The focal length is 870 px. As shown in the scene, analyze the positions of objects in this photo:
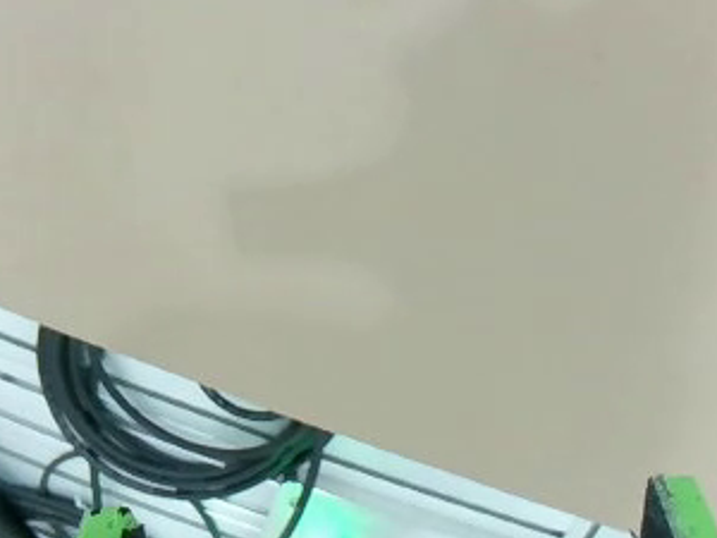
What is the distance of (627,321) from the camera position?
0.969 ft

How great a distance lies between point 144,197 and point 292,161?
0.182 feet

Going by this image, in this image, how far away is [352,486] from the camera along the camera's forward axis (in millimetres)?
514

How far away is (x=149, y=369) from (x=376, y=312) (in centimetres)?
23.6

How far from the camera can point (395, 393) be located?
0.32 m

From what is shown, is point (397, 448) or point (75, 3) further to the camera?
point (397, 448)

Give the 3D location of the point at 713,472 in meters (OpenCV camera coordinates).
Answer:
(0.140, 0.079, 0.316)

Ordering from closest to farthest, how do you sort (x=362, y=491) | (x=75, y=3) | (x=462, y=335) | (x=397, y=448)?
(x=75, y=3) < (x=462, y=335) < (x=397, y=448) < (x=362, y=491)

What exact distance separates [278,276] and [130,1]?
10.8 centimetres

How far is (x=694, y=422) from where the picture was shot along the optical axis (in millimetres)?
308

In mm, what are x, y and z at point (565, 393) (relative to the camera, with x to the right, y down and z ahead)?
(76, 45, 310)

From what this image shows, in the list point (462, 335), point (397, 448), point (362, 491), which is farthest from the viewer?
point (362, 491)

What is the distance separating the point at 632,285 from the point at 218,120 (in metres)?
0.15

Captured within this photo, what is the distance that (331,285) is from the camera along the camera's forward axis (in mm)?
304

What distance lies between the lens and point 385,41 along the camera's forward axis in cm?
26.7

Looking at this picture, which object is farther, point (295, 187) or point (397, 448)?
point (397, 448)

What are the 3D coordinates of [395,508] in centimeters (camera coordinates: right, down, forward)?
(2.2, 14.6, 51.5)

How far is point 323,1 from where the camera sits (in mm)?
264

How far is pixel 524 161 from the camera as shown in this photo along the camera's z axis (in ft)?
0.91

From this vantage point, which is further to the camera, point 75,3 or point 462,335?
point 462,335

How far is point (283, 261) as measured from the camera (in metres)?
0.30

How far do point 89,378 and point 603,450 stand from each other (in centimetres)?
31.6

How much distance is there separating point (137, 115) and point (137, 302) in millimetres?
71
